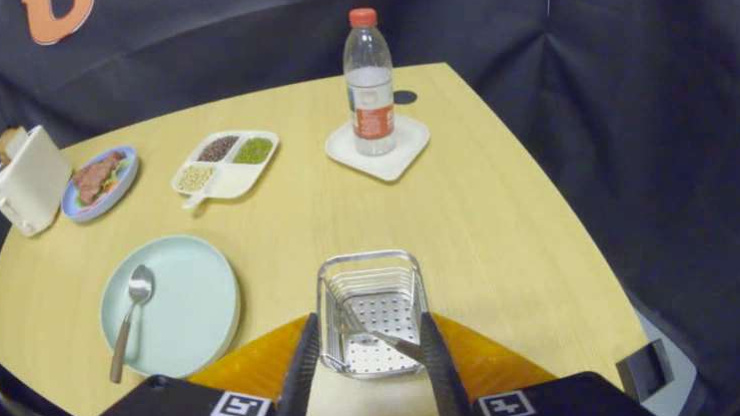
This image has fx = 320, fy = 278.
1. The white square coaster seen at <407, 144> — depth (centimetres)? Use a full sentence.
From where the picture was taken, the white square coaster seen at <407, 144> is about 47.1 centimetres away.
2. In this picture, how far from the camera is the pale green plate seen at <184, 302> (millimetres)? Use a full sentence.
The estimated depth of the pale green plate seen at <184, 302> from the camera is 311 millimetres.
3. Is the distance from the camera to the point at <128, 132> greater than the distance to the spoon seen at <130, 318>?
Yes.
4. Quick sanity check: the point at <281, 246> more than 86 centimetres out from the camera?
No.
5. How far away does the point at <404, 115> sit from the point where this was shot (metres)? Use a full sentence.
In this image, the depth of the point at <404, 115> is roughly 0.538 metres.
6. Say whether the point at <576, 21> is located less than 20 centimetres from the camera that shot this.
No.
